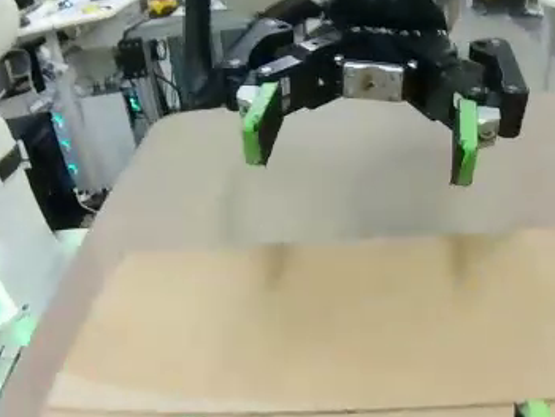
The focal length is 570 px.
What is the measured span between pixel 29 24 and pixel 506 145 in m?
1.917

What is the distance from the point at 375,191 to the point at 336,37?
276 mm

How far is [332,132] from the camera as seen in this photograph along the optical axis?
0.676 metres

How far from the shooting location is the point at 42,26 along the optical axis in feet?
6.211

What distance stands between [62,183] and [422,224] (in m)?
1.816

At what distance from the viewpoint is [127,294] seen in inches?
11.98

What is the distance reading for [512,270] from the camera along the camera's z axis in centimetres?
27.4

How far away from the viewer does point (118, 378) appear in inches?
9.88

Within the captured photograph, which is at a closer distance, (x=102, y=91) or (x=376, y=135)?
(x=376, y=135)

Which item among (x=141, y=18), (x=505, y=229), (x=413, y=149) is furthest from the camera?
(x=141, y=18)

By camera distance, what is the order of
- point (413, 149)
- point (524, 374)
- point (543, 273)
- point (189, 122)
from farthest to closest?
point (189, 122), point (413, 149), point (543, 273), point (524, 374)

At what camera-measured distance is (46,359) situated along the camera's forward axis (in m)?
0.410

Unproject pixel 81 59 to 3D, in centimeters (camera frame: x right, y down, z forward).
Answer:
(-78.5, -59.9, 215.3)

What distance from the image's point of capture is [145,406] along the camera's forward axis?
9.22 inches

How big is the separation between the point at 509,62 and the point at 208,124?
514mm

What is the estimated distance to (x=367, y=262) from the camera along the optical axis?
0.298 metres

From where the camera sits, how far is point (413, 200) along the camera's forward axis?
0.527 meters

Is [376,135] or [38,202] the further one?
[38,202]

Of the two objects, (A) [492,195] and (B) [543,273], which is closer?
(B) [543,273]

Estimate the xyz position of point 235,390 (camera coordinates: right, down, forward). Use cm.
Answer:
(-1.9, 7.7, 23.5)

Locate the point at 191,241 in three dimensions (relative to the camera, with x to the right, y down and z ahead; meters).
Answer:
(-0.079, 0.029, 0.515)

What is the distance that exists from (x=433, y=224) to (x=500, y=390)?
289 mm

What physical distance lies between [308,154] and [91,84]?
5.952ft
